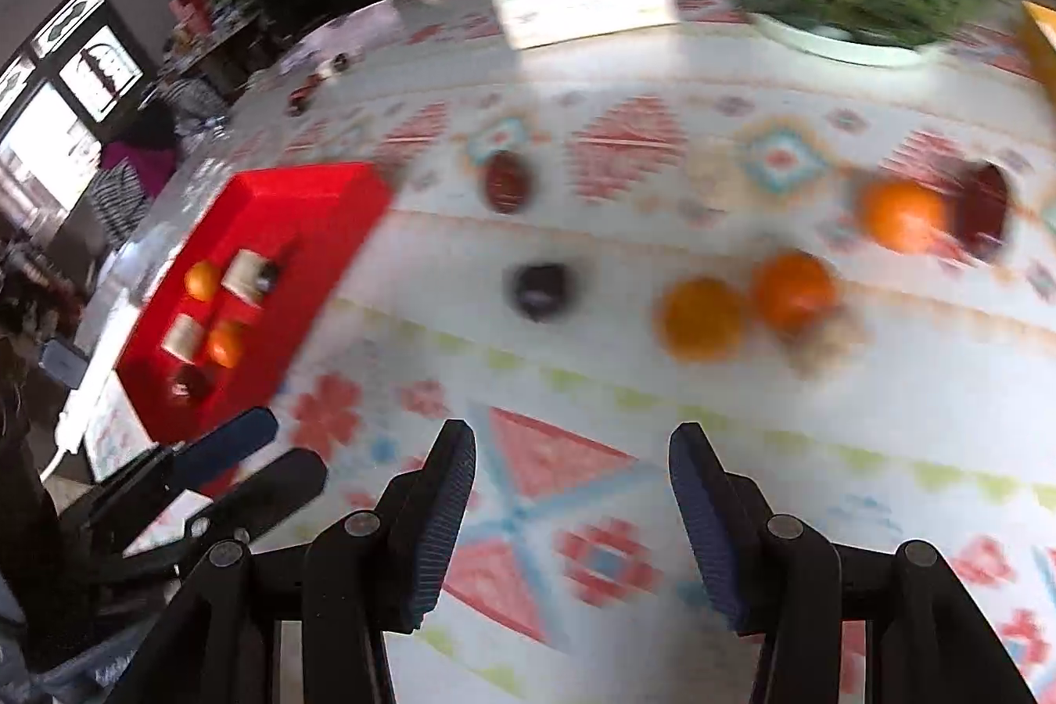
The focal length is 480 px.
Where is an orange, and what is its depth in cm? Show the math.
Position in the image: (702, 317)
Edge pixels: (658, 323), (746, 314)
Apparent size = √((746 − 658)² + (323 − 314)²) = 88 px
Real size ≈ 3.2 cm
Depth = focal length × real size / apparent size = 480 × 3.2 / 88 = 17.5 cm
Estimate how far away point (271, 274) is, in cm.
27.8
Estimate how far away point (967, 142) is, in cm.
19.7
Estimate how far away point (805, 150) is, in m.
0.228
